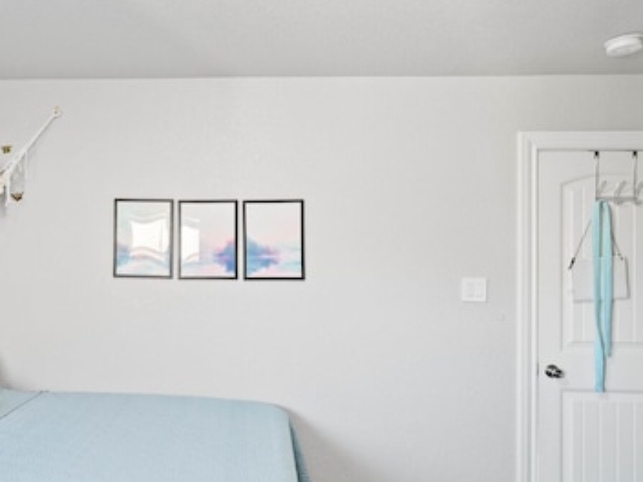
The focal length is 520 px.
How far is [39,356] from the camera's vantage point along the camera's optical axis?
2.54m

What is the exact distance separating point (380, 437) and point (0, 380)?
2039mm

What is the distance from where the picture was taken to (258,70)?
8.74ft

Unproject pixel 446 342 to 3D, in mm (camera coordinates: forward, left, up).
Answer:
(2733, -619, -526)

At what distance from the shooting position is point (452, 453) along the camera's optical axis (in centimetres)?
268

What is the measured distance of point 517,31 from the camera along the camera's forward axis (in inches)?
93.7

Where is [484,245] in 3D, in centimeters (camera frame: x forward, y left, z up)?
(279, -80, -4)

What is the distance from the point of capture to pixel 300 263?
270 cm

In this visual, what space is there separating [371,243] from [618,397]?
56.2 inches

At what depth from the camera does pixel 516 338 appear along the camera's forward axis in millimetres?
2762

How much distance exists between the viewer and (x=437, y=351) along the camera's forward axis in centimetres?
273

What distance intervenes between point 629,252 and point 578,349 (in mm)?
533

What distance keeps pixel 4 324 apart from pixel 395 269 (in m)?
2.08

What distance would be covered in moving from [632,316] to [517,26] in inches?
59.7

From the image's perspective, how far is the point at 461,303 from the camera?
2.76 meters

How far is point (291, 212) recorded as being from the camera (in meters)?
2.72

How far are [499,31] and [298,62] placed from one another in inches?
33.8

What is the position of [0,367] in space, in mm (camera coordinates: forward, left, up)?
(2517, 1715, -677)
